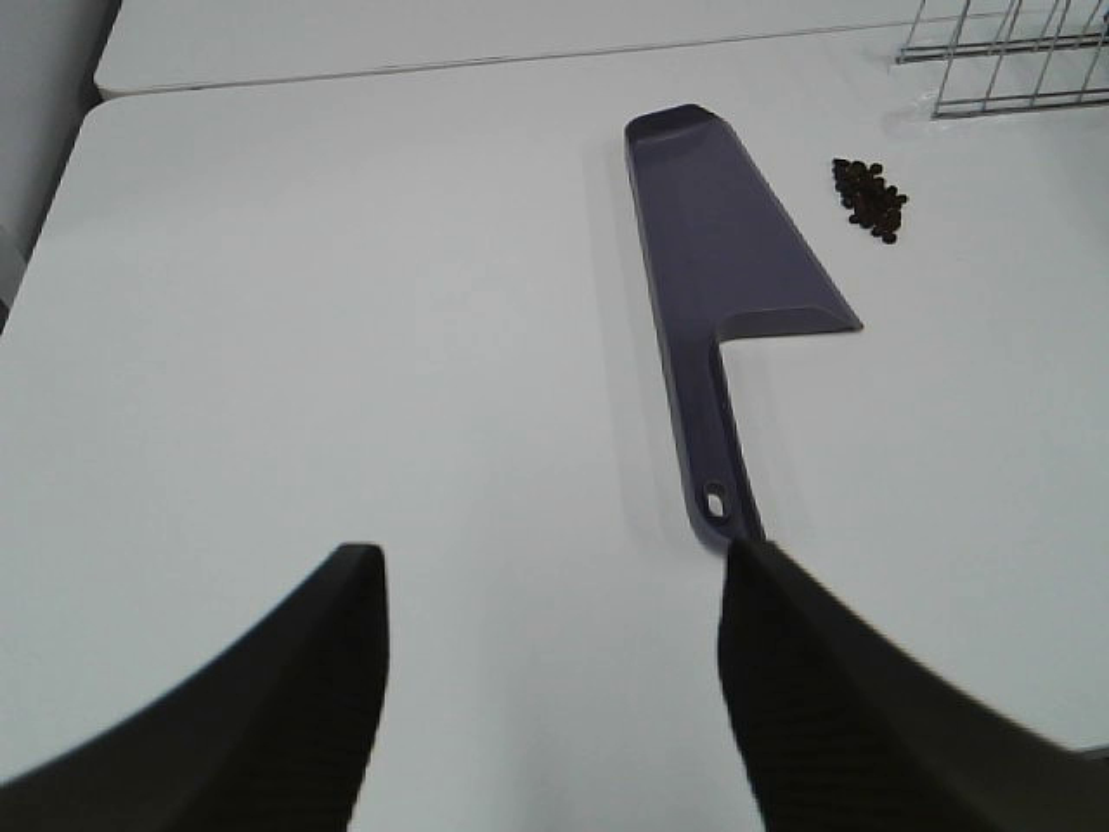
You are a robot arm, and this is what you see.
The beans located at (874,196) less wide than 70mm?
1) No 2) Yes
2) Yes
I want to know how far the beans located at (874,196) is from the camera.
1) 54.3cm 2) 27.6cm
1) 54.3cm
